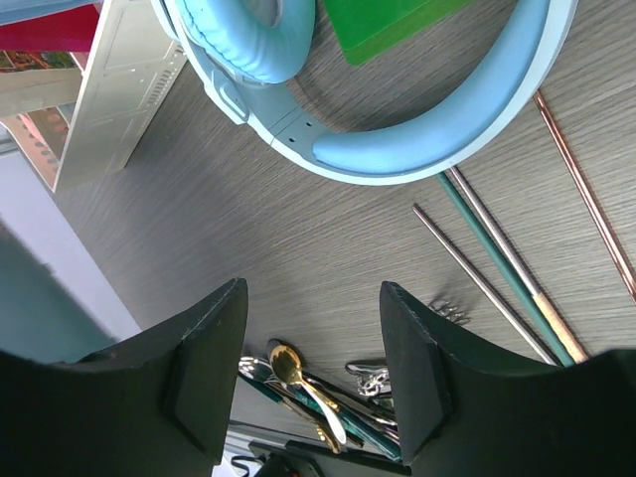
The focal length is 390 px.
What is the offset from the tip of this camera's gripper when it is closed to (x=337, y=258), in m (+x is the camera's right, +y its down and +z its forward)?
(0.018, 0.000, 0.192)

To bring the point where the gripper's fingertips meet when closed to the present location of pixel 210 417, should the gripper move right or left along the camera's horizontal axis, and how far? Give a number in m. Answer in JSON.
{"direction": "left", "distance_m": 0.025}

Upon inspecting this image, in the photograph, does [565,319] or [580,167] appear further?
[565,319]

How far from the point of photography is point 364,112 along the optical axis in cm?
25.9

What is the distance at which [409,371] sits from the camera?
0.098 meters

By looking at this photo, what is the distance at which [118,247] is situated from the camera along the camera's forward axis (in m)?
0.676

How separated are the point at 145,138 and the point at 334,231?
26.9 cm

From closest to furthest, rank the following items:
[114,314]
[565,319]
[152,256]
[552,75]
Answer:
[552,75], [565,319], [152,256], [114,314]

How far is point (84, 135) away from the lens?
35.8cm

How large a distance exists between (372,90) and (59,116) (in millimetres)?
340

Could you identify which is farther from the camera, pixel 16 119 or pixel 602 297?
pixel 16 119

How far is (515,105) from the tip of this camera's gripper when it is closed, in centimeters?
11.4

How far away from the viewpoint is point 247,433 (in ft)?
2.374

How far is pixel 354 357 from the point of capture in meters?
0.395

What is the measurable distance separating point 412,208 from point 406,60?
3.71 inches

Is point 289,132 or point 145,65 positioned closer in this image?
point 289,132

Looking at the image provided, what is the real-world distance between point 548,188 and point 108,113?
0.353m

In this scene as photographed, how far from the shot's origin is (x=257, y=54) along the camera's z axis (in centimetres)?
20.2

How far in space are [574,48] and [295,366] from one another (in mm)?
392

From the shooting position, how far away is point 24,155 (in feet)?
2.536

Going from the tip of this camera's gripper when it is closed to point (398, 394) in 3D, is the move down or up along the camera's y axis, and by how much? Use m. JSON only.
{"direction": "down", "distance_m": 0.027}

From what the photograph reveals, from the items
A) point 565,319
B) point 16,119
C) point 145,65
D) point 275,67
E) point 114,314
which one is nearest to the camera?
point 275,67

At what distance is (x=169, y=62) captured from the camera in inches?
12.86

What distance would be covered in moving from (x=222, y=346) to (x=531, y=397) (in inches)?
3.19

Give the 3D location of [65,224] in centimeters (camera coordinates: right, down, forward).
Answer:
(-52.6, -2.9, 79.8)

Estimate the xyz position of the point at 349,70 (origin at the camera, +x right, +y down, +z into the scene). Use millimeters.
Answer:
(19, -108, 250)

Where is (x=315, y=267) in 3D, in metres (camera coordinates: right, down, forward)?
(-0.004, 0.028, 0.367)
